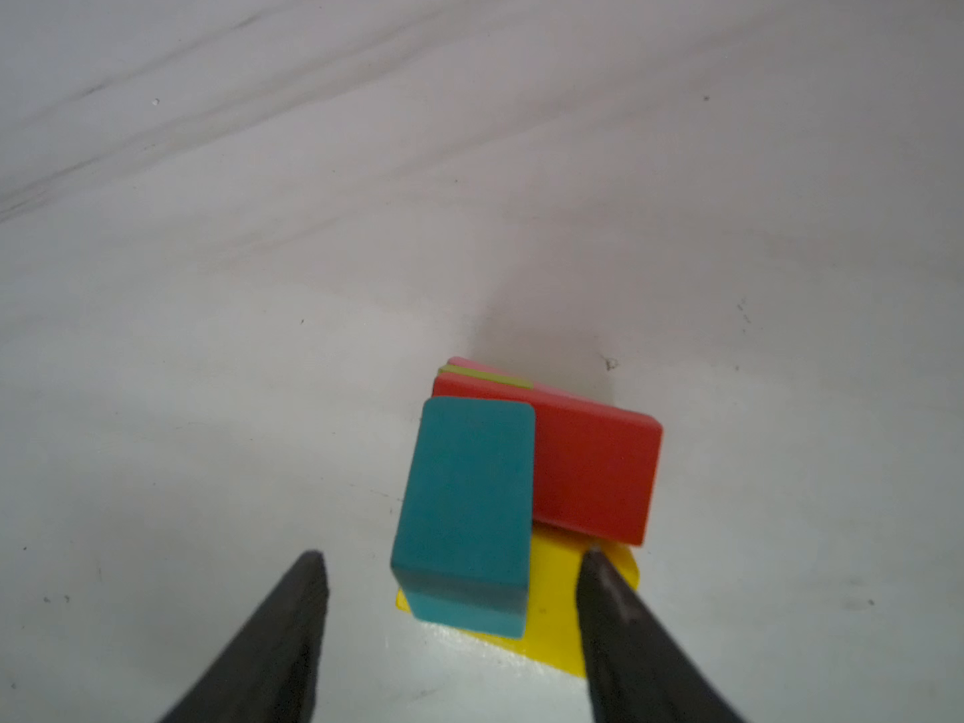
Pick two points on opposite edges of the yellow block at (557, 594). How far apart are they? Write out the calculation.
Actual size ≈ 3.5 cm
Edges: (522, 655), (591, 537)
Apparent size = sqrt((591 - 522)^2 + (655 - 537)^2) = 137 px
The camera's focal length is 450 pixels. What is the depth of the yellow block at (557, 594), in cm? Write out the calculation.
Distance = focal length * actual size / apparent size = 450 * 3.5 / 137 = 11.5 cm
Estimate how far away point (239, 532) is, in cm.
20.6
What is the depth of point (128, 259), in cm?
22.0
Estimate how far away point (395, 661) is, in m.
0.190
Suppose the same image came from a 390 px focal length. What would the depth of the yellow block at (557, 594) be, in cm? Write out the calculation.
Distance = focal length * actual size / apparent size = 390 * 3.5 / 137 = 10.0 cm
